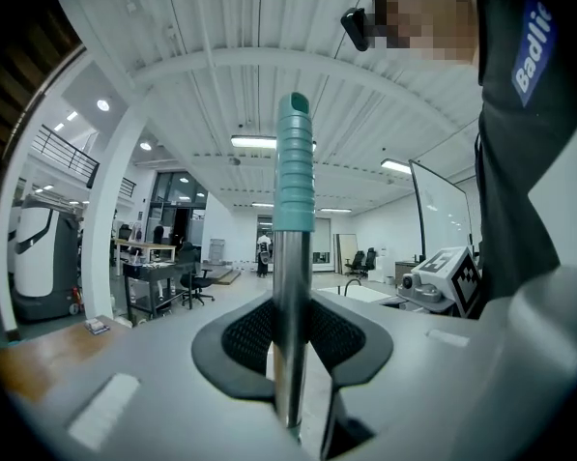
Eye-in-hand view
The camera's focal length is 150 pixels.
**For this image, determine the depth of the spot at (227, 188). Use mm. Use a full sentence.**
The distance from the camera to the spot at (227, 188) is 4194 mm.

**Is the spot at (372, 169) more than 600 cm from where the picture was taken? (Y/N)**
N.

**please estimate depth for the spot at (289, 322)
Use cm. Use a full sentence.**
The distance from the camera to the spot at (289, 322) is 7.7 cm.

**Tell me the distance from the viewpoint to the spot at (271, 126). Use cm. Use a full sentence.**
The spot at (271, 126) lies at roughly 179.6 cm from the camera.

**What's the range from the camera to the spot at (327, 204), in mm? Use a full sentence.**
The spot at (327, 204) sits 5209 mm from the camera.

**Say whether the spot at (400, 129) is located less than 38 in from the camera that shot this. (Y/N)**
N.

